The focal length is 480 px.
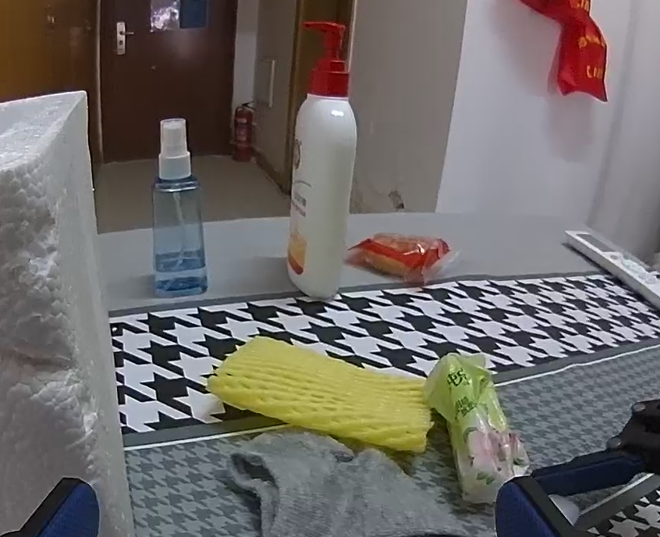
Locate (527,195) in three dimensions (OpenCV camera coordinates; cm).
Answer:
(69.5, -27.2, 158.4)

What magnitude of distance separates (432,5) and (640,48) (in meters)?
0.89

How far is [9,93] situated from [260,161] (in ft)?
8.18

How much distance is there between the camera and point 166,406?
242 millimetres

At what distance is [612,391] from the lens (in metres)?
0.29

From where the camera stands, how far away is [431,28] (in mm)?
1400

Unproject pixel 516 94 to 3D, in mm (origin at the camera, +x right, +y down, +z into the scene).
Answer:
(597, -570, 1392)

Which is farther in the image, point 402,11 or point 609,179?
point 609,179

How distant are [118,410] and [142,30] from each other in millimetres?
3691

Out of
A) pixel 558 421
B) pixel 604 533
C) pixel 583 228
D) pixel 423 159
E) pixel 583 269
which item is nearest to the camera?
pixel 604 533

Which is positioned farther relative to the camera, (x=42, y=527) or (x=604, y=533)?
(x=604, y=533)

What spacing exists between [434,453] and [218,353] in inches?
5.62

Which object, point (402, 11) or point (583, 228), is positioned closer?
point (583, 228)

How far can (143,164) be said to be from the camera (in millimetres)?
3461

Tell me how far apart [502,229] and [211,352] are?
1.327ft

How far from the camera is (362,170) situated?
1.97 meters

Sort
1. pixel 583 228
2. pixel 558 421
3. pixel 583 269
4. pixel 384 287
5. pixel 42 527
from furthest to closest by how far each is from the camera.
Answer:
pixel 583 228 → pixel 583 269 → pixel 384 287 → pixel 558 421 → pixel 42 527

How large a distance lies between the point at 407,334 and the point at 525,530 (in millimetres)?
244

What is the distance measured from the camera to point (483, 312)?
37.0cm

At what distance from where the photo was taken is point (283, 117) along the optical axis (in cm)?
293.7

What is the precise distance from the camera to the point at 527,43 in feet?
4.32

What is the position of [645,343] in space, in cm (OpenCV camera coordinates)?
(28.6, 5.6, 36.2)

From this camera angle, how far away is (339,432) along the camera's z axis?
0.715 feet
